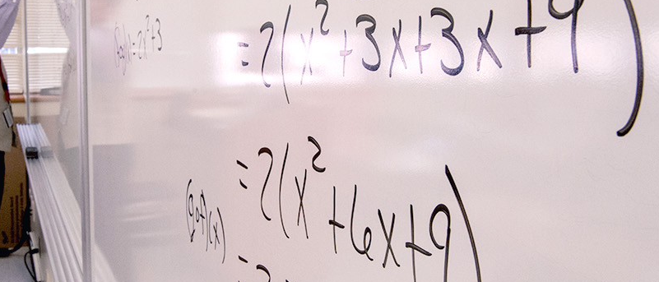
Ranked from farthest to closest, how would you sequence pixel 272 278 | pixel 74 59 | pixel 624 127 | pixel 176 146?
pixel 74 59, pixel 176 146, pixel 272 278, pixel 624 127

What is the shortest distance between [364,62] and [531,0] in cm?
13

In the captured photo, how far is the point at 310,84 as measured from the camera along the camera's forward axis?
425 mm

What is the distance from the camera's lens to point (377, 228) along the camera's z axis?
35cm

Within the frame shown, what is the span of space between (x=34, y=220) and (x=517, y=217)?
358cm

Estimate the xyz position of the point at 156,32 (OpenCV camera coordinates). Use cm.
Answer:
(-19, -12, 80)

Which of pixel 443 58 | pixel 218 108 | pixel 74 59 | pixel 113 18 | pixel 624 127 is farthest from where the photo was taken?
pixel 74 59

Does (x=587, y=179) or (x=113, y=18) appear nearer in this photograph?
(x=587, y=179)

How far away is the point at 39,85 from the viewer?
2814 mm

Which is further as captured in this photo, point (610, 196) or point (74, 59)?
point (74, 59)

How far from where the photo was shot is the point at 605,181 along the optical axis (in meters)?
0.22

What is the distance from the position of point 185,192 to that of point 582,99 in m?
0.53

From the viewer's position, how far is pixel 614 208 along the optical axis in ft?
0.71

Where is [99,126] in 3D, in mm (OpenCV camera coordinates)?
(-383, -25, 1221)

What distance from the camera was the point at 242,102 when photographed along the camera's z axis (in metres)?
0.54

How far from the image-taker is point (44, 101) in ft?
8.44

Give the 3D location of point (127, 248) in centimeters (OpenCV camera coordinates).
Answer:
(-27, 15, 99)

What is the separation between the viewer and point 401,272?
334mm

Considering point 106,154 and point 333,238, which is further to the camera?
point 106,154

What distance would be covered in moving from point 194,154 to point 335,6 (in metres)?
0.32

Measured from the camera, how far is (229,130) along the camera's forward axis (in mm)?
575

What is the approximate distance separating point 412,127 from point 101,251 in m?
1.04

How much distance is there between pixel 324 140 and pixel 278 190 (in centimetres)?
8
